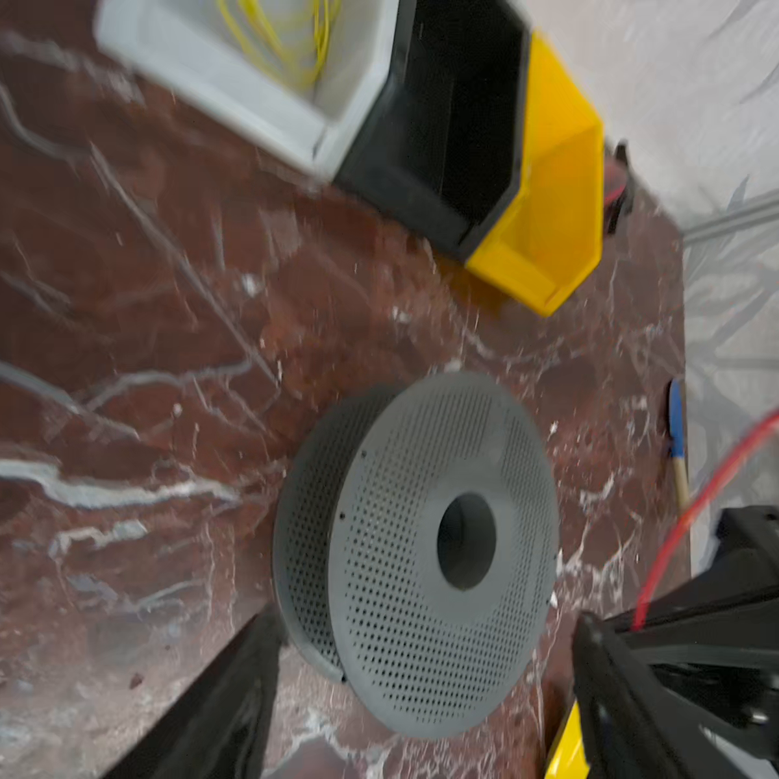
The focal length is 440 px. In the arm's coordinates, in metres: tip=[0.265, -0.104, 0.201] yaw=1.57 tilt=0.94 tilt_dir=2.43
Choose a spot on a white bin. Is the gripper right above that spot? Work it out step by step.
White bin: pixel (170, 39)
Where the gripper would land: (185, 548)
Offset right in the image ≈ -0.039 m
Offset up in the image ≈ 0.222 m
Image right, in the arm's axes = (cos(yaw), sin(yaw)) = (cos(1.57), sin(1.57)) = (0.001, 1.000)
Image up, in the arm's axes = (-sin(yaw), cos(yaw)) = (-1.000, 0.001)
Move = offset right × image right + offset up × image up = -0.039 × (0.001, 1.000) + 0.222 × (-1.000, 0.001) = (-0.222, -0.039) m
Goal = tip + move = (0.265, -0.104) + (-0.222, -0.039) = (0.043, -0.143) m
Length of the move = √((-0.222)² + (-0.039)²) = 0.225 m
Lined up (within 0.02 m)? 0.225 ≥ 0.02, so no
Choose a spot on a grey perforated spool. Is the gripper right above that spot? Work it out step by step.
Grey perforated spool: pixel (438, 469)
Where the gripper would land: (185, 548)
Offset right in the image ≈ 0.116 m
Offset up in the image ≈ 0.037 m
Image right, in the arm's axes = (cos(yaw), sin(yaw)) = (cos(1.57), sin(1.57)) = (0.001, 1.000)
Image up, in the arm's axes = (-sin(yaw), cos(yaw)) = (-1.000, 0.001)
Move = offset right × image right + offset up × image up = 0.116 × (0.001, 1.000) + 0.037 × (-1.000, 0.001) = (-0.037, 0.116) m
Goal = tip + move = (0.265, -0.104) + (-0.037, 0.116) = (0.228, 0.012) m
Length of the move = √((-0.037)² + 0.116²) = 0.122 m
Lined up (within 0.02 m)? 0.122 ≥ 0.02, so no
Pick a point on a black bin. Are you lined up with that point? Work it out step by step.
Black bin: pixel (434, 160)
Where the gripper would land: (185, 548)
Offset right in the image ≈ 0.162 m
Offset up in the image ≈ 0.280 m
Image right, in the arm's axes = (cos(yaw), sin(yaw)) = (cos(1.57), sin(1.57)) = (0.001, 1.000)
Image up, in the arm's axes = (-sin(yaw), cos(yaw)) = (-1.000, 0.001)
Move = offset right × image right + offset up × image up = 0.162 × (0.001, 1.000) + 0.280 × (-1.000, 0.001) = (-0.280, 0.162) m
Goal = tip + move = (0.265, -0.104) + (-0.280, 0.162) = (-0.015, 0.058) m
Length of the move = √((-0.280)² + 0.162²) = 0.323 m
Lined up (within 0.02 m)? 0.323 ≥ 0.02, so no
